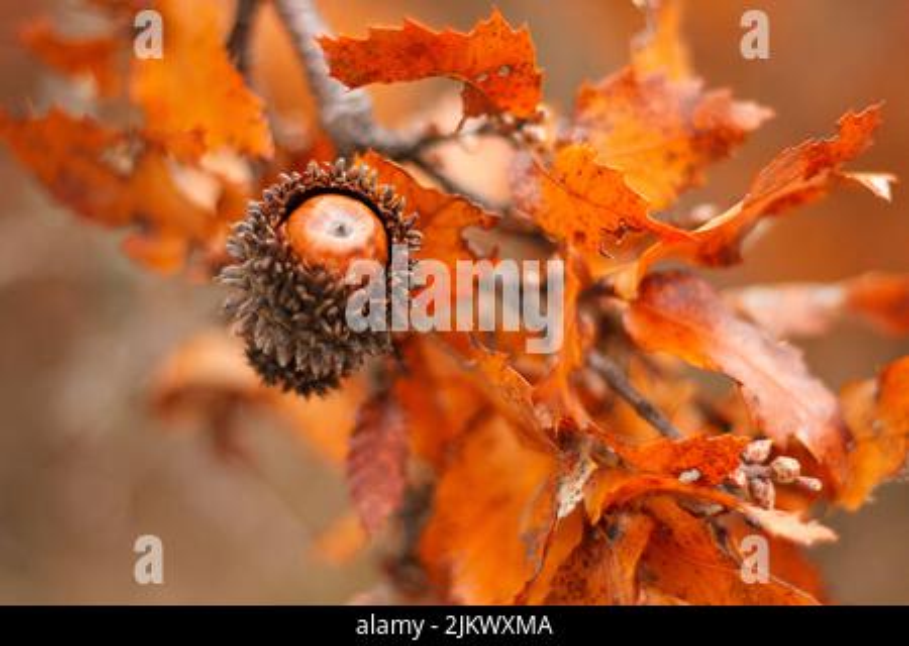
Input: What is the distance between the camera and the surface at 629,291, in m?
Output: About 0.315 m.
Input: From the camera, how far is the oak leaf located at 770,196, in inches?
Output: Around 12.0 in.
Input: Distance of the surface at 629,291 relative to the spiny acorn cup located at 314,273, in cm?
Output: ~5.6 cm
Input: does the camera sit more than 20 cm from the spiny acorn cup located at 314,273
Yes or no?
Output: Yes.
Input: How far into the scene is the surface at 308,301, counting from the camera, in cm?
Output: It's about 28.7 cm away.
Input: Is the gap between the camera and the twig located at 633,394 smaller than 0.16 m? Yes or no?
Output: No.
